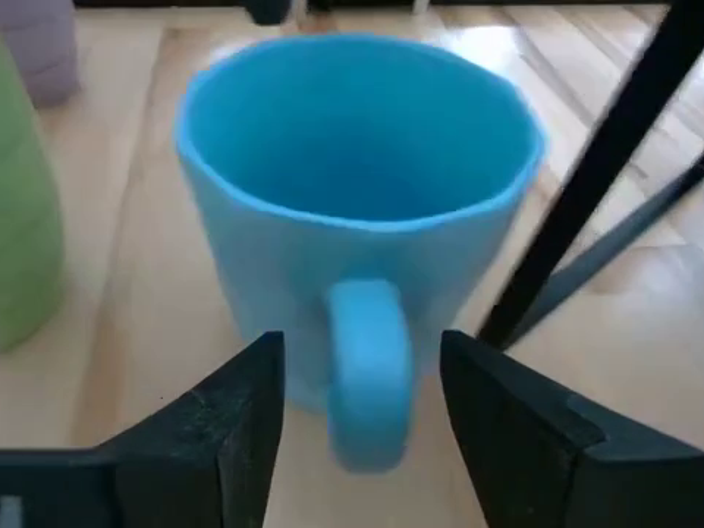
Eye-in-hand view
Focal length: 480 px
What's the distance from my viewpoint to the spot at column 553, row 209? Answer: 13.5 centimeters
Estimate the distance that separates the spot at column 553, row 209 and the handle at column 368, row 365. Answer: 7.9 centimeters
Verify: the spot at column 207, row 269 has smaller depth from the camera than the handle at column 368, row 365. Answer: Nope
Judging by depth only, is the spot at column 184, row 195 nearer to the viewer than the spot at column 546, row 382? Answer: Nope
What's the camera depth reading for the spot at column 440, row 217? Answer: 9.4 centimeters
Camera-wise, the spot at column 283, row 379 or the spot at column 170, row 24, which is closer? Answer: The spot at column 283, row 379
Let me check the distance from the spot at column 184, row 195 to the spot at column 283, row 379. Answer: 16.4 centimeters
